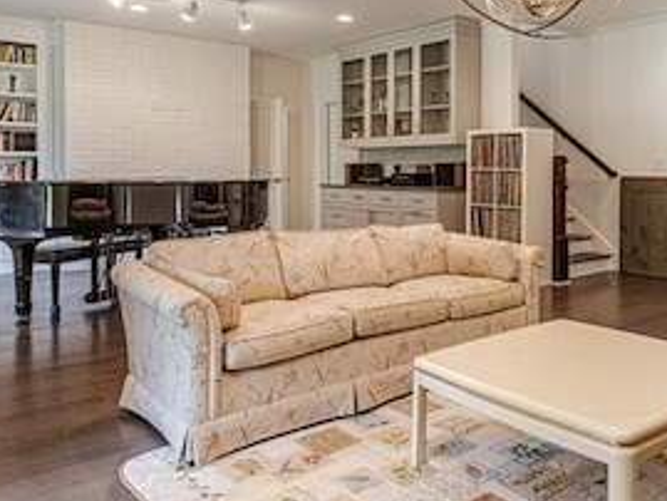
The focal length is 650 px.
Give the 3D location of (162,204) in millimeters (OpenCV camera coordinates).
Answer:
(-1363, -413, 5786)

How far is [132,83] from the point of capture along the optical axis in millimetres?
7912

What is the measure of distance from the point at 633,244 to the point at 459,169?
6.85 feet

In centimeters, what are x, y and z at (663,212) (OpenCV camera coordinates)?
(349, -40, 638)

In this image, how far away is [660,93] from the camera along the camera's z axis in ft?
20.5

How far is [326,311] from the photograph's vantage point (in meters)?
3.23

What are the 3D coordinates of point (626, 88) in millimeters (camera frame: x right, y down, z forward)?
(3213, -1784, 6591)

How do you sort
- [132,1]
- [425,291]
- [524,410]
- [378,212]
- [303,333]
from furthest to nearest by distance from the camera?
[378,212]
[132,1]
[425,291]
[303,333]
[524,410]

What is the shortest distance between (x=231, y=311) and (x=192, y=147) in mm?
5767

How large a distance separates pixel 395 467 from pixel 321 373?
62cm

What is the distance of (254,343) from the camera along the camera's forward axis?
2.86 m

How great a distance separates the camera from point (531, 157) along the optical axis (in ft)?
19.5

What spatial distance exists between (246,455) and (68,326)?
282 cm

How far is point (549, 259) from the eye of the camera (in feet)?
20.7

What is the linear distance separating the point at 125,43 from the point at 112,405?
17.8ft

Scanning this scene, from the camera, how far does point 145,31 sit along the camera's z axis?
7.85m

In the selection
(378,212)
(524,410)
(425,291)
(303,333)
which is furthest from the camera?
(378,212)

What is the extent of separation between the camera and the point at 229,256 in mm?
3616

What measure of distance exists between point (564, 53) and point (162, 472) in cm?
645

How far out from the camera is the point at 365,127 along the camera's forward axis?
816 centimetres

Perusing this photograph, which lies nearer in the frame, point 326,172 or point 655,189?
point 655,189

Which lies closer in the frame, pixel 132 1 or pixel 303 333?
pixel 303 333

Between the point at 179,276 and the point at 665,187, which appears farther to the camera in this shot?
the point at 665,187
